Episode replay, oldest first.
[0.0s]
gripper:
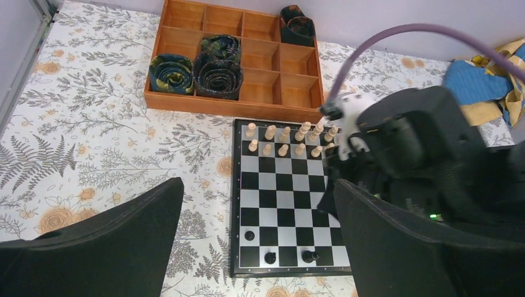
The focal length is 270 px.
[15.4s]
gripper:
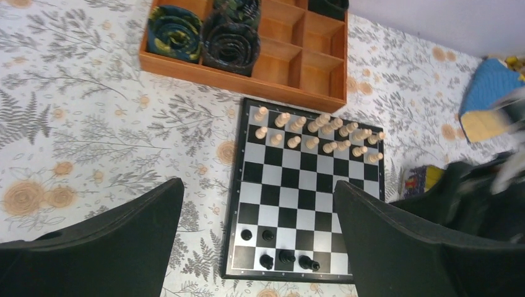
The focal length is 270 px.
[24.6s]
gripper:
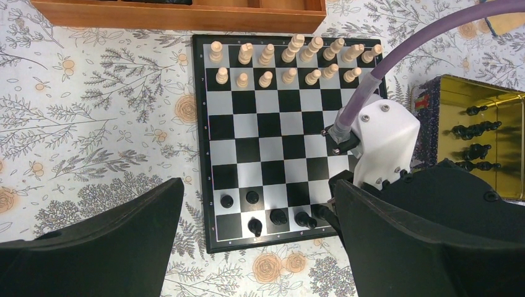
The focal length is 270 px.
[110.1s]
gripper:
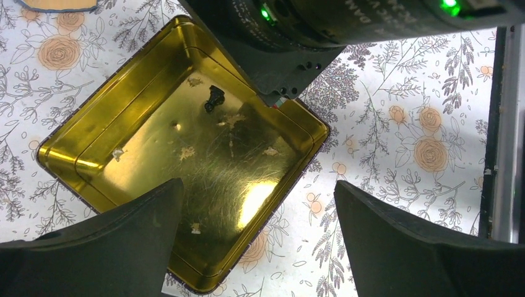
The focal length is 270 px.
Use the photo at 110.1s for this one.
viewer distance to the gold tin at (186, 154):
256 millimetres
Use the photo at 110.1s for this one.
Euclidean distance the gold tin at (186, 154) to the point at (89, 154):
83 millimetres
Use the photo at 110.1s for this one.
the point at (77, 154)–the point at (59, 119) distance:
59 millimetres
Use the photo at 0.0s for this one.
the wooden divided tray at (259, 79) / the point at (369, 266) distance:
513 millimetres
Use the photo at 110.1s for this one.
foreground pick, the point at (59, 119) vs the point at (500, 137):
The point at (59, 119)
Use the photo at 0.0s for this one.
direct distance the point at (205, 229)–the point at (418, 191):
333 millimetres
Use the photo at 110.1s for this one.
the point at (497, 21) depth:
45 millimetres
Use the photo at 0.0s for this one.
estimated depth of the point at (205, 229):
442 millimetres
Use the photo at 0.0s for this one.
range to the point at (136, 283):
94 millimetres
